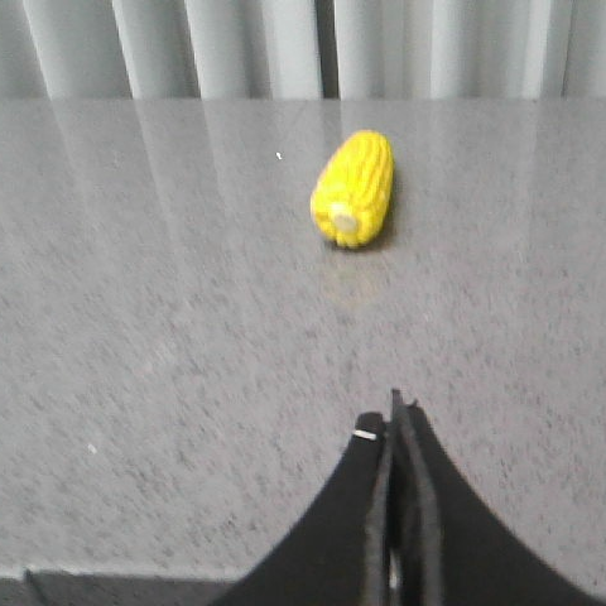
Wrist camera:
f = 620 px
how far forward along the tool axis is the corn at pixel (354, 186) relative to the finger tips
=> 320 mm.
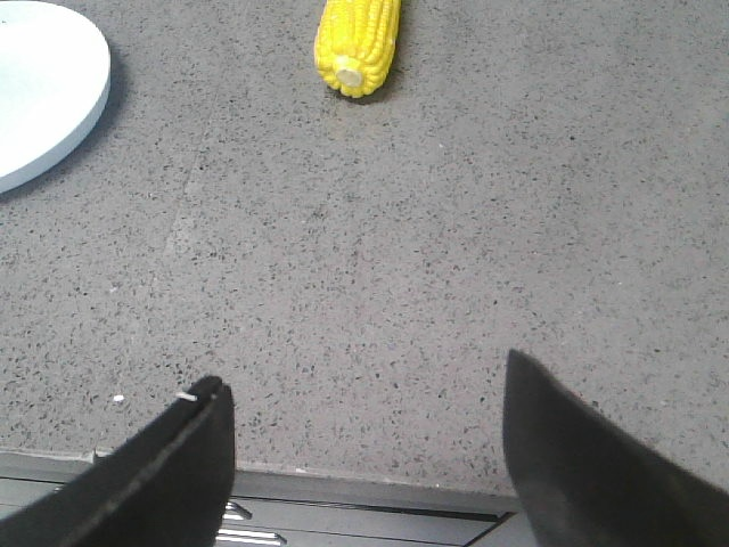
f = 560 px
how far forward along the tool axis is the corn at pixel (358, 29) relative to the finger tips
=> 288 mm.
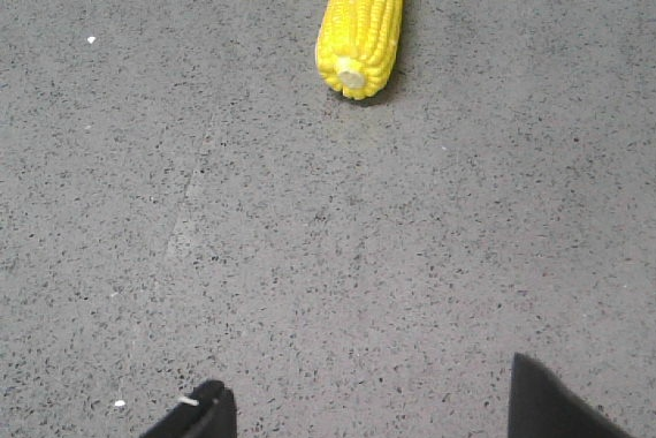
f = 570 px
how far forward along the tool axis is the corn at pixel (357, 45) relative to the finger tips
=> 280 mm.
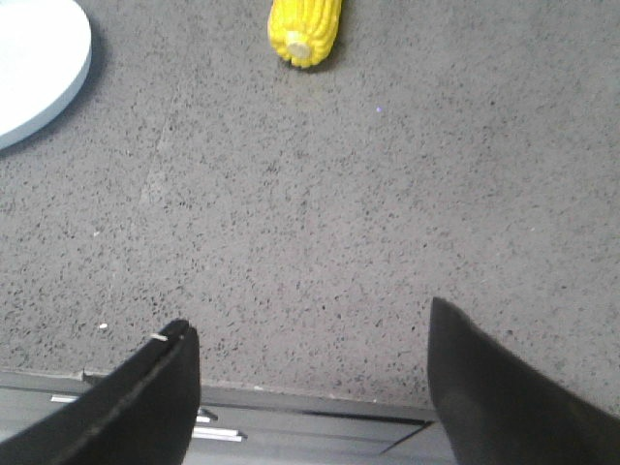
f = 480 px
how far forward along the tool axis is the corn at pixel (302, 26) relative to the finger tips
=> 272 mm.
